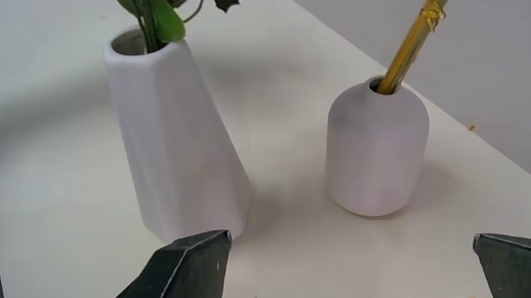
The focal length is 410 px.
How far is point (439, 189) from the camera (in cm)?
33.7
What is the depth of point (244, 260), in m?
0.289
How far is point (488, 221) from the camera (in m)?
0.316
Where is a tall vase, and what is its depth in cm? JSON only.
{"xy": [193, 187], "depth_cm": 25.0}
